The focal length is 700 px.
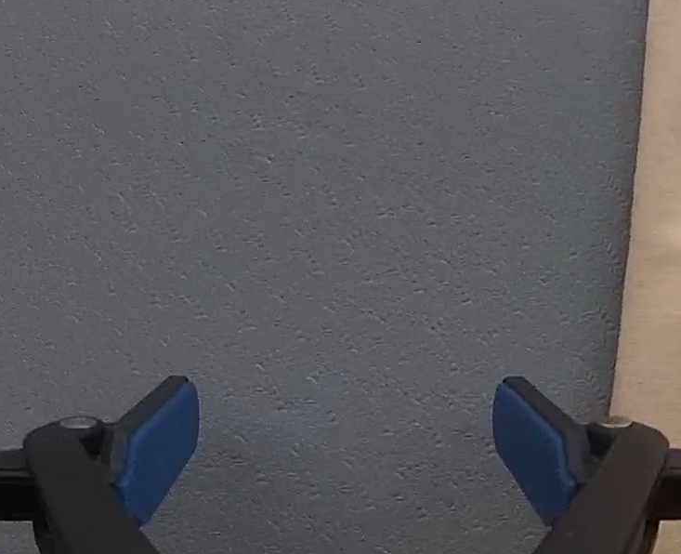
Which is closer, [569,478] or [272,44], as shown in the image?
[569,478]

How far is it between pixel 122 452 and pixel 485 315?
0.371 ft

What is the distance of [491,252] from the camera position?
19.1cm

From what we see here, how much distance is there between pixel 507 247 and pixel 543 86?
0.053 metres

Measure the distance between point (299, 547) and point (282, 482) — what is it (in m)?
0.018

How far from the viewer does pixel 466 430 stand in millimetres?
180

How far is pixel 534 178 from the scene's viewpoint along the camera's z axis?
19.5cm

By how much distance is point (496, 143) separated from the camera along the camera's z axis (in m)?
0.198

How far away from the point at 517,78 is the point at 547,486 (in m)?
0.136

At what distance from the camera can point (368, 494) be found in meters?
0.177

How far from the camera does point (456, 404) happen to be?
18.2cm

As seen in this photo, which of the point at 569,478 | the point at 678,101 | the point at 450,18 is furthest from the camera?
the point at 450,18

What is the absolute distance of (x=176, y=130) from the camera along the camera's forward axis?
20.3 cm

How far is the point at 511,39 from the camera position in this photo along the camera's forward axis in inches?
8.09

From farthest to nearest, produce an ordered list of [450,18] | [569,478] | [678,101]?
[450,18] > [678,101] > [569,478]

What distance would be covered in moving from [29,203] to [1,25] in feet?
0.240

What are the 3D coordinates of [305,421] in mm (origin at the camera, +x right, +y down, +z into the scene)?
(-9, 39, 182)

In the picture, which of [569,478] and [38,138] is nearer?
[569,478]

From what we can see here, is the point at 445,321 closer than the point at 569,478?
No

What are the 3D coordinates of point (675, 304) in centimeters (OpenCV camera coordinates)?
(8.9, 0.8, 17.0)

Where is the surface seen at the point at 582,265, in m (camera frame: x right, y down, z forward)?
(0.068, -0.003, 0.189)

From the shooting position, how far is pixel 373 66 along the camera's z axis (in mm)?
205

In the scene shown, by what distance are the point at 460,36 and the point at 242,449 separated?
5.49 inches
